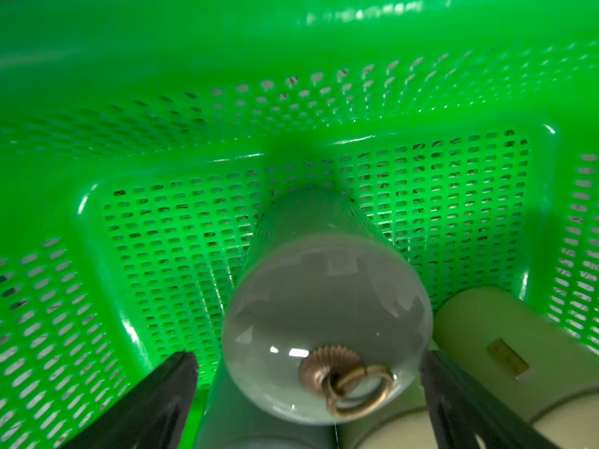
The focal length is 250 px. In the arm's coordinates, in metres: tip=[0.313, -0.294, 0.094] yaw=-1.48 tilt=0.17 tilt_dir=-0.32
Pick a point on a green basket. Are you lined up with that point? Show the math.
Green basket: pixel (495, 122)
Going straight down, the gripper lands at: (318, 364)
Offset right in the picture ≈ 0.112 m
Offset up in the picture ≈ 0.083 m
Picture right, in the arm's axes = (cos(yaw), sin(yaw)) = (cos(-1.48), sin(-1.48)) = (0.091, -0.996)
Picture up, in the arm's axes = (-sin(yaw), cos(yaw)) = (0.996, 0.091)
Move = offset right × picture right + offset up × picture up = 0.112 × (0.091, -0.996) + 0.083 × (0.996, 0.091) = (0.093, -0.104) m
New position = tip + move = (0.313, -0.294) + (0.093, -0.104) = (0.406, -0.398) m
Length of the move = √(0.093² + (-0.104)²) = 0.140 m
Lined up (within 0.02 m)? 0.140 ≥ 0.02, so no
